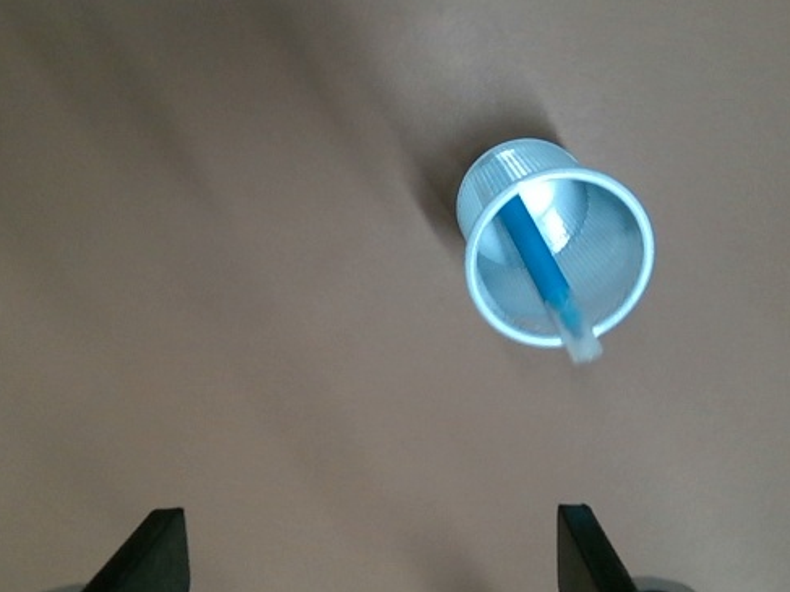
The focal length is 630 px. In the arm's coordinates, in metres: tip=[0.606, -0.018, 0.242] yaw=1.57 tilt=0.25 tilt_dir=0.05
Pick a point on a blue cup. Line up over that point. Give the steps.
Blue cup: pixel (604, 229)
Spot straight below the gripper: (386, 245)
Gap right in the picture ~ 0.121 m
Gap up in the picture ~ 0.019 m
Picture right, in the arm's axes = (cos(yaw), sin(yaw)) = (cos(1.57), sin(1.57)) = (0.001, 1.000)
Picture up, in the arm's axes = (-sin(yaw), cos(yaw)) = (-1.000, 0.001)
Move = gap right * picture right + gap up * picture up = 0.121 * (0.001, 1.000) + 0.019 * (-1.000, 0.001) = (-0.019, 0.121) m
Goal = tip + move = (0.606, -0.018) + (-0.019, 0.121) = (0.587, 0.103) m
Length of the move = sqrt((-0.019)**2 + 0.121**2) = 0.122 m
Lined up to begin with (within 0.02 m)? 0.122 >= 0.02, so no
